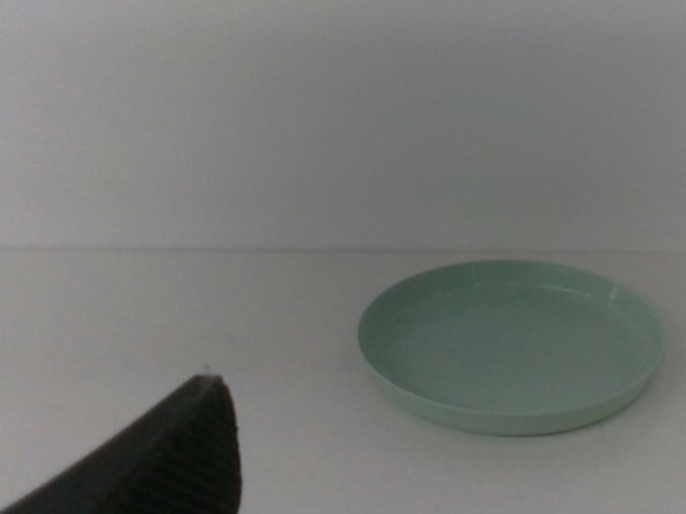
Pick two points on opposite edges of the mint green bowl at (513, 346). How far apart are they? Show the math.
Physical span: about 18.3 cm
Edges: (361, 347), (663, 347)
Span in pixels = 663 - 361 = 302 px
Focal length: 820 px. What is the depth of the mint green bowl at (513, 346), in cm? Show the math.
Distance = focal length * physical span / span in pixels = 820 * 18.3 / 302 = 49.7 cm
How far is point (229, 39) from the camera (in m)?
0.604
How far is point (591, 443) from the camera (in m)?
0.429
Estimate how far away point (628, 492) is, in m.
0.394
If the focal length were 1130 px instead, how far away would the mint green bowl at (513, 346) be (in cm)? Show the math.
Distance = focal length * physical span / span in pixels = 1130 * 18.3 / 302 = 68.5 cm
